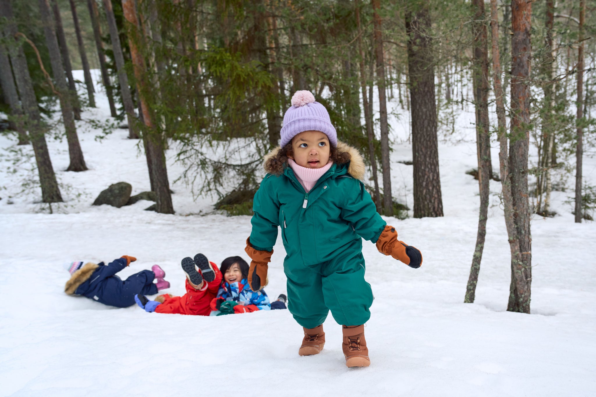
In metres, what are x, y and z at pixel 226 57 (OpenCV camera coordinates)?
(-1.42, -2.81, 7.60)

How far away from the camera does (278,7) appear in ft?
27.8

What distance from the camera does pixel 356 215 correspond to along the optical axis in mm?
2338

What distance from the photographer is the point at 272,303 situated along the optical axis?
4.70 meters

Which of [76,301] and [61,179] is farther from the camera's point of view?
[61,179]

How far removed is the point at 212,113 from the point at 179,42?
3.33 meters

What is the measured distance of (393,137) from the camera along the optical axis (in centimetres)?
1942

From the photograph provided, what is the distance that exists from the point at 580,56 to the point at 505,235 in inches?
165

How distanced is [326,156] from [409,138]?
15875 mm

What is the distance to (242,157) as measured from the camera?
1591cm

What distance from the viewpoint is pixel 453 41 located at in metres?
4.50

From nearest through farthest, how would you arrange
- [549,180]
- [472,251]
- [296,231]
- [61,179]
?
[296,231] → [472,251] → [549,180] → [61,179]

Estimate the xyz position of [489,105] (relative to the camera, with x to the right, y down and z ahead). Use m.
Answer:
(2.28, -1.11, 4.55)

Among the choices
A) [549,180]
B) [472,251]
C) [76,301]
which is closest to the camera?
[76,301]

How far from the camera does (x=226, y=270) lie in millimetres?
4613

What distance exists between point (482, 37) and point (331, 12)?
5.08m

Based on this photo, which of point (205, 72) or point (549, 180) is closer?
point (205, 72)

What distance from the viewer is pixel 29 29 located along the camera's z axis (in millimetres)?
19500

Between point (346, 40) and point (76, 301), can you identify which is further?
point (346, 40)

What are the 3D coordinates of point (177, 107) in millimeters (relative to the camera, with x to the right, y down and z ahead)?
(-2618, -1988, 8305)

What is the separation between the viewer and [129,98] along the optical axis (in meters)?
14.7

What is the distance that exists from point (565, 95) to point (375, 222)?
8297mm

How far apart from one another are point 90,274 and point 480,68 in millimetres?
5632
